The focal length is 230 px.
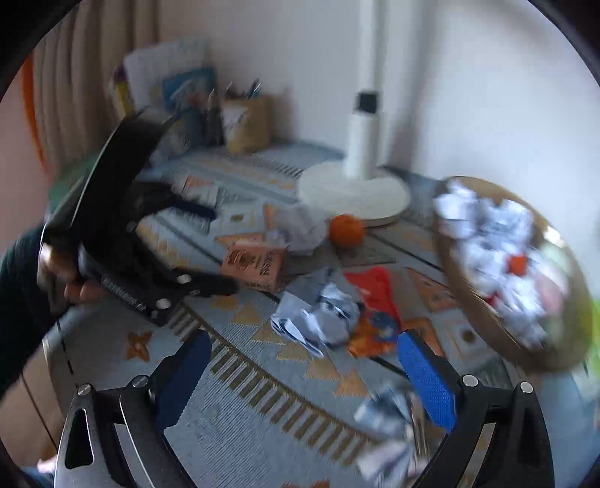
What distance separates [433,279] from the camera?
0.705 feet

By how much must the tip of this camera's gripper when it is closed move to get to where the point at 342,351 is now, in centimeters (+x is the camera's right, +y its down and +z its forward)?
(3.0, 3.3, 4.4)

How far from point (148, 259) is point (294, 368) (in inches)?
5.51

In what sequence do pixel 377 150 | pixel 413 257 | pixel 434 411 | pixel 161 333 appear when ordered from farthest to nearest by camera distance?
pixel 377 150 > pixel 413 257 > pixel 161 333 > pixel 434 411

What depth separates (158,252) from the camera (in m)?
0.247

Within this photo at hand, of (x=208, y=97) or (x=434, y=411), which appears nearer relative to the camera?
(x=434, y=411)

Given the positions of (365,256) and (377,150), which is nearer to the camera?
(365,256)

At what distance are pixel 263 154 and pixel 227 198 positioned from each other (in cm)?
15.2

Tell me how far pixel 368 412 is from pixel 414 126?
1.190 feet

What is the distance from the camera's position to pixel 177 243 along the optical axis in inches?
10.08

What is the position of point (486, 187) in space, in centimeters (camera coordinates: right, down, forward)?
(24.0, -10.0, 22.0)

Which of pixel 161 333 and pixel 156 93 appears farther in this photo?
pixel 156 93

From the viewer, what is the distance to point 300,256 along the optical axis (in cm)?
23.8

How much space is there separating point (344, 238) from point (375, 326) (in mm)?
99

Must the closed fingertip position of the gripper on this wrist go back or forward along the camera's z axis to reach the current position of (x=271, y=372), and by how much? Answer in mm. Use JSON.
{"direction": "forward", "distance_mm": 34}

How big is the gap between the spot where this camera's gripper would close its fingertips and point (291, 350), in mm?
56

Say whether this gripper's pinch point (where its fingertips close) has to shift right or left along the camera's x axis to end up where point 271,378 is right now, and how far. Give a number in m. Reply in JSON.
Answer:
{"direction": "left", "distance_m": 0.025}

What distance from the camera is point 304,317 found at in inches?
5.80

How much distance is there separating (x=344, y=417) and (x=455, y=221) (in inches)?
7.42

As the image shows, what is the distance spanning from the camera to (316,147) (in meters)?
0.390

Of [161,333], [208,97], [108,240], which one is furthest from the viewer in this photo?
[208,97]

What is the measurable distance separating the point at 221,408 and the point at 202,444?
35 mm

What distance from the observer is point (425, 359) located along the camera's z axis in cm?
7.8

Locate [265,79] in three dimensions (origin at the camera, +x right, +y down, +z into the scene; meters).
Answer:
(-0.070, -0.349, 0.331)

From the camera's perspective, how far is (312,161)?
1.237 feet

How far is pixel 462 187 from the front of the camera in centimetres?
18.3

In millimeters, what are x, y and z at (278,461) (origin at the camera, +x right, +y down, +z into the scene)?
(-17, 137, 117)
